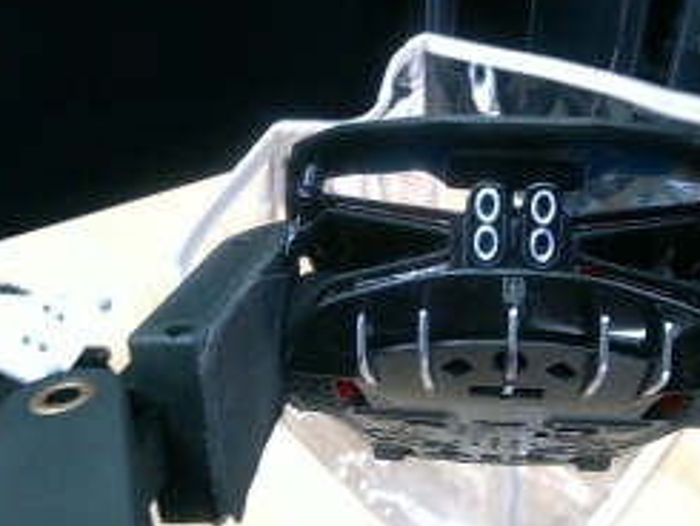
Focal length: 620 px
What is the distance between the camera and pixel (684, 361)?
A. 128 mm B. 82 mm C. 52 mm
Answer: B.
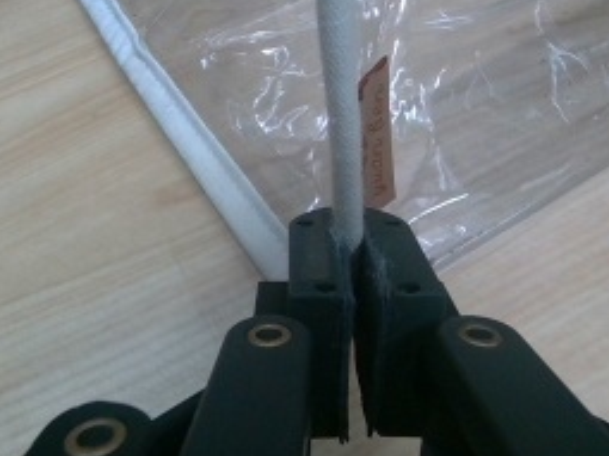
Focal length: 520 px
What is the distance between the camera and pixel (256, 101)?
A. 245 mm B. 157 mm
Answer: B.
